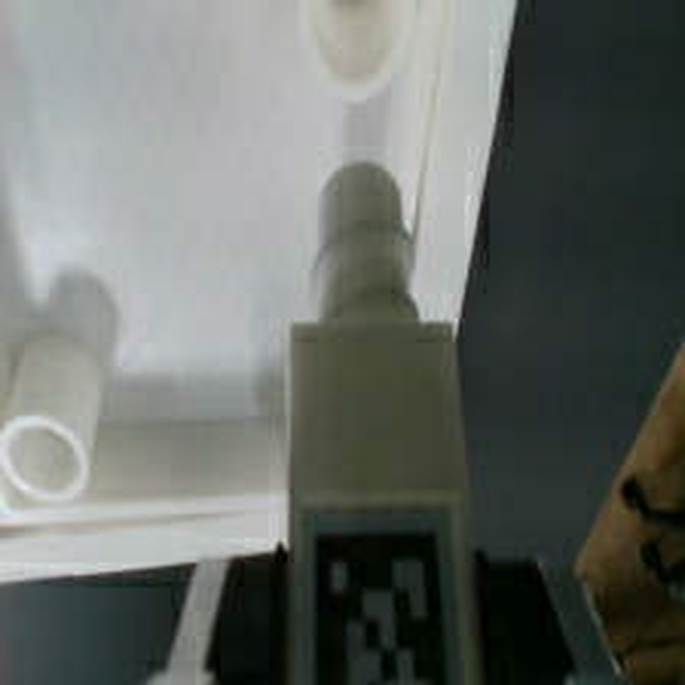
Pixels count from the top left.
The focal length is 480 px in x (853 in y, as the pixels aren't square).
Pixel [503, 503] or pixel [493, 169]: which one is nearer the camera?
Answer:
pixel [493, 169]
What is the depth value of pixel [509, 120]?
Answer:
18.9 centimetres
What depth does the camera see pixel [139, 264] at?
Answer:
19.1 centimetres
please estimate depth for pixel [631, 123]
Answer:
19.7 centimetres
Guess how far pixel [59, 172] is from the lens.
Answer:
17.1 centimetres
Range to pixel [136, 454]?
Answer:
22.5 centimetres
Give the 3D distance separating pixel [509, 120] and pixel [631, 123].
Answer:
5.3 centimetres
